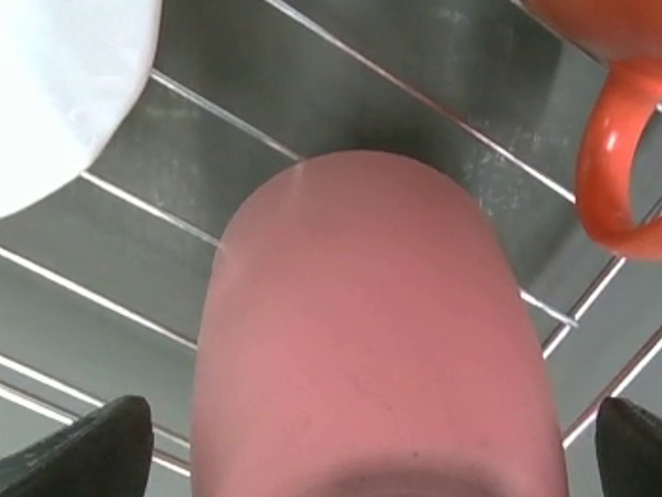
- depth at the surface at x=585, y=174 (centimeters): 16.6
- depth at the surface at x=185, y=319 (centimeters): 23.1
- depth at the surface at x=350, y=102 (centimeters): 20.6
- depth at the surface at x=155, y=415 (centimeters): 24.5
